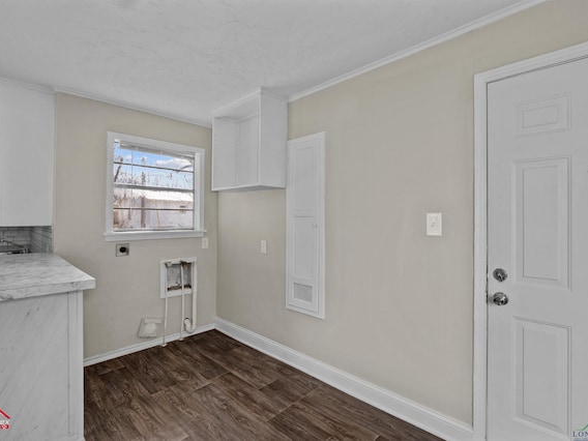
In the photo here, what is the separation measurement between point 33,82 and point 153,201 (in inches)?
55.5

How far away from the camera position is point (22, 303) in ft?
5.17

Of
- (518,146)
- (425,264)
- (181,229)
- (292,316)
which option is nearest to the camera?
(518,146)

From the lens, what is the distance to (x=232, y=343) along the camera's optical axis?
3.37 meters

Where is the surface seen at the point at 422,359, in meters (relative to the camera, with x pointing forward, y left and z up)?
(2.02, -0.83, -0.90)

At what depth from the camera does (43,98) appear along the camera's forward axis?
265cm

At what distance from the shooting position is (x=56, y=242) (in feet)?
8.85

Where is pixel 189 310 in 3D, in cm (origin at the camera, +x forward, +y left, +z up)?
(357, 121, -104)

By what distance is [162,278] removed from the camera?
334 centimetres

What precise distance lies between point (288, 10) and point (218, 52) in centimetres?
64

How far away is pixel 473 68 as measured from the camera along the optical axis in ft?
6.01

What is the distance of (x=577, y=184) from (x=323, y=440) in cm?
197

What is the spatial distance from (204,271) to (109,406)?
5.60ft

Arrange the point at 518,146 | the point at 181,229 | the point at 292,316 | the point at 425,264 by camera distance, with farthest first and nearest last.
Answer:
the point at 181,229, the point at 292,316, the point at 425,264, the point at 518,146

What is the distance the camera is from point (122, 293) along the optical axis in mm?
3074

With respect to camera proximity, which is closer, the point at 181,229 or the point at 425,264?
the point at 425,264

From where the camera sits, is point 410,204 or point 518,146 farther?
point 410,204

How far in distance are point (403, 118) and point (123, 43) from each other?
74.9 inches

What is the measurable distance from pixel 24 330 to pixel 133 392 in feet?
3.71

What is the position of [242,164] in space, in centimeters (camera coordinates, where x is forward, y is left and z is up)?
(340, 57, 62)

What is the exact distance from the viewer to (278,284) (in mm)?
3027

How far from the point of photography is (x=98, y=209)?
293 centimetres

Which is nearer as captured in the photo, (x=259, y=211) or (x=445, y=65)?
(x=445, y=65)
